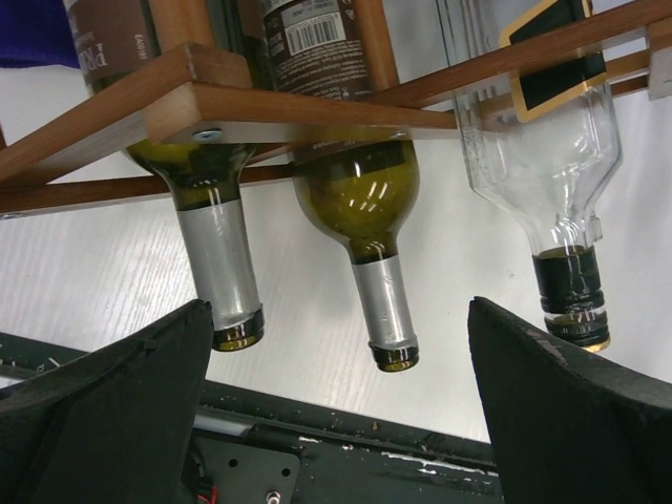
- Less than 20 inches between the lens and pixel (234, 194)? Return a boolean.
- true
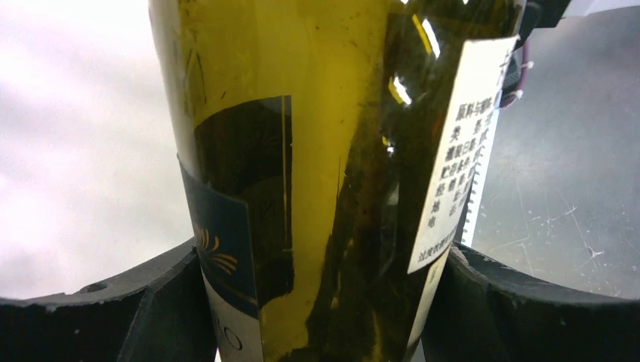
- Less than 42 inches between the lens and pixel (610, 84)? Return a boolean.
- true
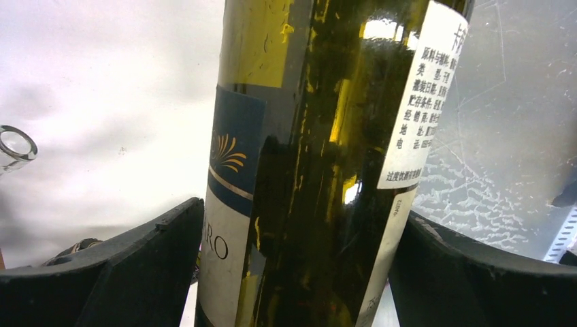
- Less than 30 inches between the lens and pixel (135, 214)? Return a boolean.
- true
